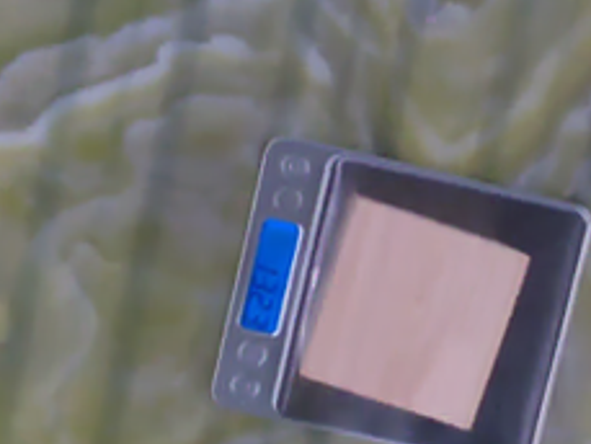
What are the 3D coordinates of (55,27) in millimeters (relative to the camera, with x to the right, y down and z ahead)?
(-89, -72, 447)

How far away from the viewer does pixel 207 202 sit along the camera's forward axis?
450mm

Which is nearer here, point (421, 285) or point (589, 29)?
point (421, 285)

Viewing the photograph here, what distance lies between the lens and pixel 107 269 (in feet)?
1.482

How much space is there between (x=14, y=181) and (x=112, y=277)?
0.051 meters

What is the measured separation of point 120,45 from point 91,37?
1.1 cm

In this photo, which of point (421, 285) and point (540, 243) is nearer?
point (421, 285)

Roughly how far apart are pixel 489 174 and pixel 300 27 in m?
0.091

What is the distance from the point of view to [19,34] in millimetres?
447

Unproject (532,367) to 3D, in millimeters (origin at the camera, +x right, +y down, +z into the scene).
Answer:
(90, 55, 436)

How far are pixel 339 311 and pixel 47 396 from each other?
0.439 feet

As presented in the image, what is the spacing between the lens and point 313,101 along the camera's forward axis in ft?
1.466

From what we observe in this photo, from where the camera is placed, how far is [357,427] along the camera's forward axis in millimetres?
439

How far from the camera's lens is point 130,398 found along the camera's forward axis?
455mm

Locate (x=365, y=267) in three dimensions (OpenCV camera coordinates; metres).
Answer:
(0.023, 0.015, 0.387)

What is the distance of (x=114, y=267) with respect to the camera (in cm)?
45.2

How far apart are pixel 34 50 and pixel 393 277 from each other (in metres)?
0.164

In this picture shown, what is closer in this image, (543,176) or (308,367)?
(308,367)

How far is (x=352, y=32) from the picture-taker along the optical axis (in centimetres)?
44.5

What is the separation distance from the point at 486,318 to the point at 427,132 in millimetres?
83

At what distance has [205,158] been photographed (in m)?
0.449
